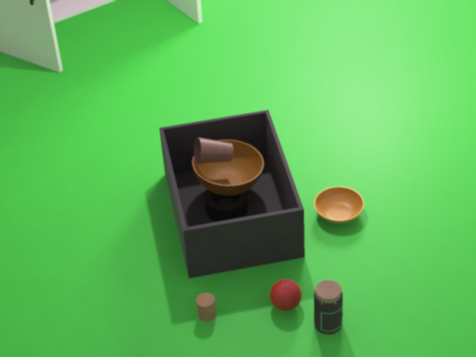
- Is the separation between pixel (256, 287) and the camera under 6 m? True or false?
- true
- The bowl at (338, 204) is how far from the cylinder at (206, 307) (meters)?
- Roughly 0.52 m.
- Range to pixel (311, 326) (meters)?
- Close to 2.74 m.
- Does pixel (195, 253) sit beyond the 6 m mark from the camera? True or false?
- false
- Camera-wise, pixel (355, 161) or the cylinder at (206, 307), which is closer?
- The cylinder at (206, 307) is closer to the camera.
